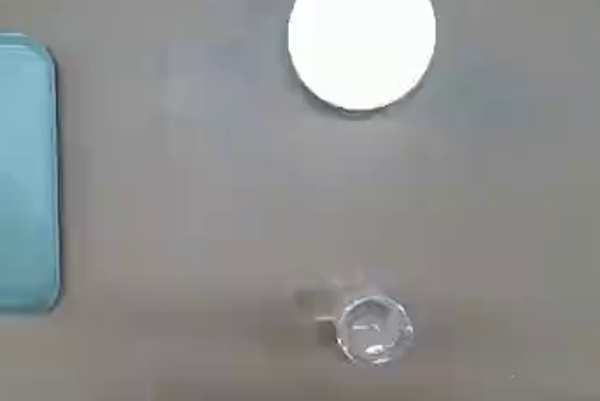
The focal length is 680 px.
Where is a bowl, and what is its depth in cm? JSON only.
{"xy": [364, 35], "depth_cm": 55.6}
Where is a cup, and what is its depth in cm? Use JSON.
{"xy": [375, 328], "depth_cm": 63.0}
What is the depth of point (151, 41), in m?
0.593
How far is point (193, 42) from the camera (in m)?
0.593
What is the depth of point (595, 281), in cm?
61.8
